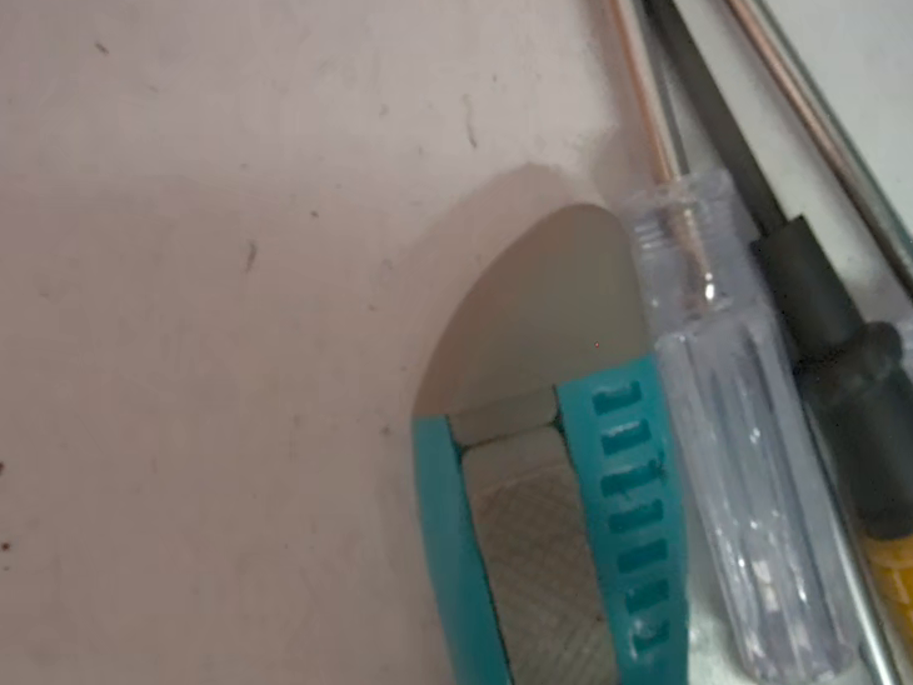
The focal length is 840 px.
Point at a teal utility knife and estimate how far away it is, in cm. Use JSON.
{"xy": [565, 560], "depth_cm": 10.8}
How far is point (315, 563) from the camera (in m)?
0.116
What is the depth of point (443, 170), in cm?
11.7
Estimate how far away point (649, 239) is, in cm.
11.1
